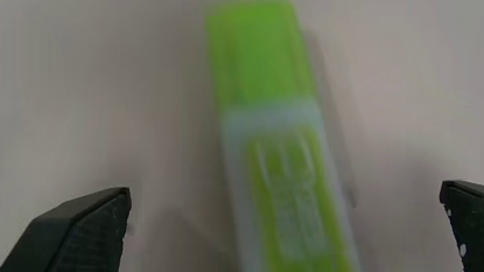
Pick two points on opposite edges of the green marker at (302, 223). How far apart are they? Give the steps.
Physical span ≈ 2.3 cm
Edge pixels: (238, 235), (345, 215)
Apparent span = √((345 - 238)² + (235 - 215)²) = 109 px
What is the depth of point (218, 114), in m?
0.120
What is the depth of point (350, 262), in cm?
9.5
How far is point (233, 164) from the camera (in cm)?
10.2
